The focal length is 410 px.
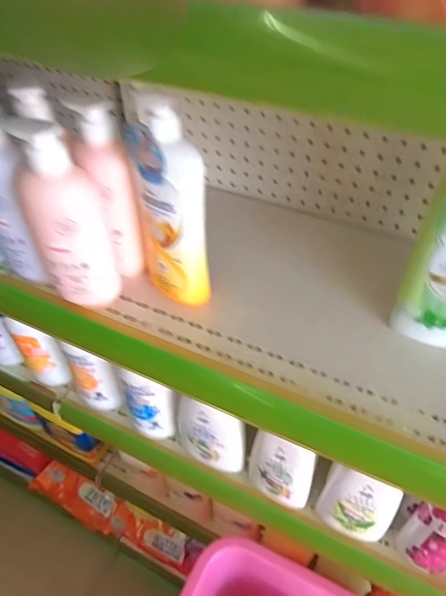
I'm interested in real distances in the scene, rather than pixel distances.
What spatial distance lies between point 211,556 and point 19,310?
464 mm

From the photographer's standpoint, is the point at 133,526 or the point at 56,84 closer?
the point at 56,84

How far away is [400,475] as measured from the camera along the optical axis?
558 mm

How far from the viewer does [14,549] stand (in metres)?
1.401

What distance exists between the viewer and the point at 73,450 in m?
0.957

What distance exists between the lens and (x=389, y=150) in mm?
385

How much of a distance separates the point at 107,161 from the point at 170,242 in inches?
4.20

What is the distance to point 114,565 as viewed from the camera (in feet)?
4.043

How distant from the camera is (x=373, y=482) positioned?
473mm

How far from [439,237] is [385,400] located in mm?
167

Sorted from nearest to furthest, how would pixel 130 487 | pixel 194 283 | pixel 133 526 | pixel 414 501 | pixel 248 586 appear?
1. pixel 194 283
2. pixel 414 501
3. pixel 248 586
4. pixel 130 487
5. pixel 133 526

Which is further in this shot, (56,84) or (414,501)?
(414,501)

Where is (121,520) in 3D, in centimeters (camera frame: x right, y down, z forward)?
(-28.3, 62.4, 116.6)

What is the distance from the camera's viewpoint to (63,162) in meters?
0.388

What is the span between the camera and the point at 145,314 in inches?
19.96

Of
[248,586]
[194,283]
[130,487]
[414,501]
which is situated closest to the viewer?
[194,283]

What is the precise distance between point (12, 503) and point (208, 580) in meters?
1.096

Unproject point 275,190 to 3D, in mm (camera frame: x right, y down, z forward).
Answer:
(60, -121, 468)

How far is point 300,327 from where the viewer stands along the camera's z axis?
52.2 cm

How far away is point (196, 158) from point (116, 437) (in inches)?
22.14

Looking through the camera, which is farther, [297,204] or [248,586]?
[248,586]

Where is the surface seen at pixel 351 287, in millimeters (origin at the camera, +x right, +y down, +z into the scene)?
(153, -13, 485)

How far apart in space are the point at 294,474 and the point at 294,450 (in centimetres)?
4.8
